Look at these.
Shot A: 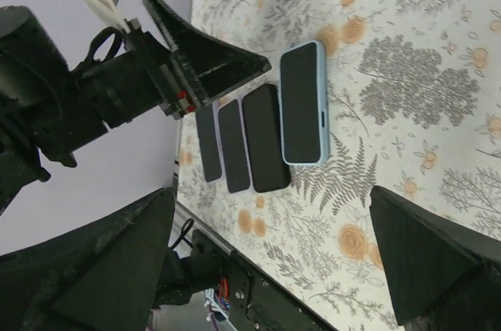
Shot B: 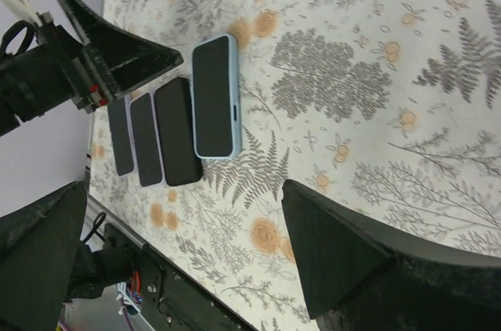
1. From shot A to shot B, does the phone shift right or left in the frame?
left
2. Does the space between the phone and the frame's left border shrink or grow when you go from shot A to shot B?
shrink
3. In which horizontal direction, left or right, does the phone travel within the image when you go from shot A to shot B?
left
